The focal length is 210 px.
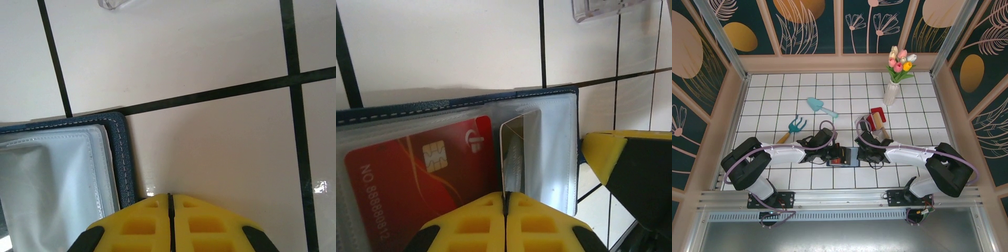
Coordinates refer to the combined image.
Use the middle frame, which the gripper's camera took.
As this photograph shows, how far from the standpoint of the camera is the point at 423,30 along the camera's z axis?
0.083m

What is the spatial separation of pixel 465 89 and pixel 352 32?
0.151 ft

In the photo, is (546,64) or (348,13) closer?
(348,13)

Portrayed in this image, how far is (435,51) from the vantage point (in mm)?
87

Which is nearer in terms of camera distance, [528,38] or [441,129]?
[441,129]

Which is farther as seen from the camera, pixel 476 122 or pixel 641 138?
pixel 641 138

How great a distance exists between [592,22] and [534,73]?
0.235 ft

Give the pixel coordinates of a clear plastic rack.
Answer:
(601, 8)

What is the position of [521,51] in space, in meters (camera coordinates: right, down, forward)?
(0.010, -0.043, 0.116)

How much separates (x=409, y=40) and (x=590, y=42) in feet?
0.431

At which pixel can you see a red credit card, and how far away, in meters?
(415, 179), 0.080 meters

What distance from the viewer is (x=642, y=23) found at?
207mm

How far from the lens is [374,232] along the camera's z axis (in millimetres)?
72

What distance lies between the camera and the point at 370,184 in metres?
0.070

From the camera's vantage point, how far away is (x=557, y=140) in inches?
5.35

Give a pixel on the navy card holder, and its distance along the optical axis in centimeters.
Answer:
[468, 100], 9.7 centimeters

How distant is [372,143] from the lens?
7.1cm

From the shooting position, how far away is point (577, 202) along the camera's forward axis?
0.588 ft

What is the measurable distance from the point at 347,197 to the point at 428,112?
0.040m

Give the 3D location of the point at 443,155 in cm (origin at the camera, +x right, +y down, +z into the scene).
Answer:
(-2.5, 1.2, 8.6)
